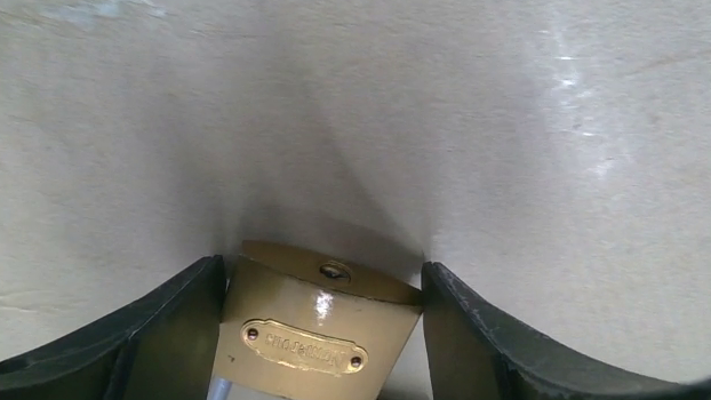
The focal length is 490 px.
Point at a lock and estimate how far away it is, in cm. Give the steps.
Location: (319, 317)
Edge pixels: (295, 399), (336, 260)
Span in the image = sqrt((336 - 295)^2 + (399 - 260)^2) = 145 px
Real span: about 4.0 cm
Distance from the camera = focal length * real span / span in the image = 490 * 4.0 / 145 = 13.5 cm
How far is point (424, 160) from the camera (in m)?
0.141
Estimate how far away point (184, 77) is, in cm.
12.8
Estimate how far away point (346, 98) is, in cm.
13.3
